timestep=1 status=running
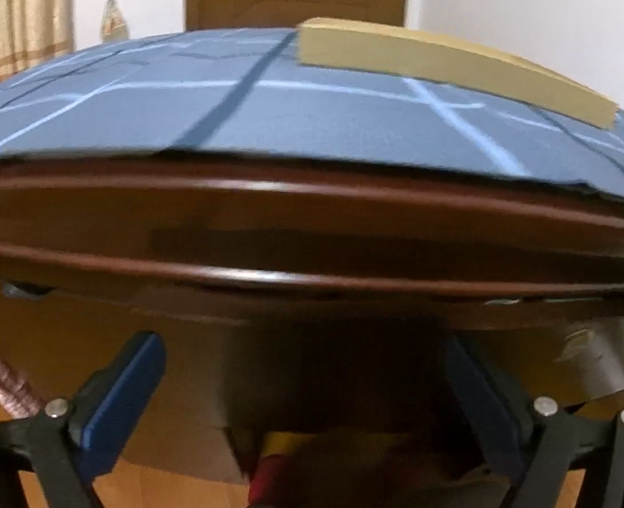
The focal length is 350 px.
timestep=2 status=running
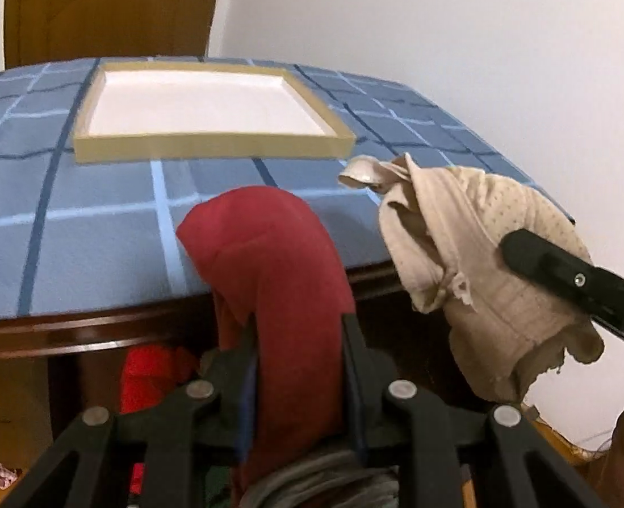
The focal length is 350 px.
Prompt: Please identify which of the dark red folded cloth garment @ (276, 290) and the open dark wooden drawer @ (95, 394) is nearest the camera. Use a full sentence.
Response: In this photo, of the dark red folded cloth garment @ (276, 290) and the open dark wooden drawer @ (95, 394), the one closer to the camera is the dark red folded cloth garment.

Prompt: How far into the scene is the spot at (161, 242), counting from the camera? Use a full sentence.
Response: The estimated depth of the spot at (161, 242) from the camera is 231 millimeters.

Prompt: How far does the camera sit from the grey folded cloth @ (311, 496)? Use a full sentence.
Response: Along the camera's viewing axis, the grey folded cloth @ (311, 496) is 91 millimeters out.

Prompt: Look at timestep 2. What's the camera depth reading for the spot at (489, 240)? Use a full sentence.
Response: The camera sees the spot at (489, 240) at a depth of 143 millimeters.

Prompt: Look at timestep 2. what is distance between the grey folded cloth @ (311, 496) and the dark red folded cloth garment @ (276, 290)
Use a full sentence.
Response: The Euclidean distance from the grey folded cloth @ (311, 496) to the dark red folded cloth garment @ (276, 290) measures 69 millimeters.

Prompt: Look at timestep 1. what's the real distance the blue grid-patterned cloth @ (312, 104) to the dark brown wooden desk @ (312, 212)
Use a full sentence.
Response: As the crow flies, the blue grid-patterned cloth @ (312, 104) to the dark brown wooden desk @ (312, 212) is 65 millimeters.

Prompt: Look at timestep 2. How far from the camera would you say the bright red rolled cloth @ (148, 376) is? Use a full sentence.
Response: From the look of it, the bright red rolled cloth @ (148, 376) is 268 millimeters from the camera.

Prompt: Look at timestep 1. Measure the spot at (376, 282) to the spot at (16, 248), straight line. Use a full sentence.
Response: The distance of the spot at (376, 282) from the spot at (16, 248) is about 174 millimeters.

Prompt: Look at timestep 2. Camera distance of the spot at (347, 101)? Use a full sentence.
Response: Relative to the camera, the spot at (347, 101) sits at a depth of 571 millimeters.

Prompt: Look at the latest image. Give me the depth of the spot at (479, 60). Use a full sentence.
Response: The spot at (479, 60) lies at roughly 657 millimeters from the camera.

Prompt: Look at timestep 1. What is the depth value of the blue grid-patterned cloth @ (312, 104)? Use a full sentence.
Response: Looking through the camera, the blue grid-patterned cloth @ (312, 104) is about 139 millimeters away.

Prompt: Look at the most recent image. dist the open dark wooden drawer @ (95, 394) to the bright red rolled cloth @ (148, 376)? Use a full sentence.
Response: Going straight from the open dark wooden drawer @ (95, 394) to the bright red rolled cloth @ (148, 376) covers 68 millimeters.

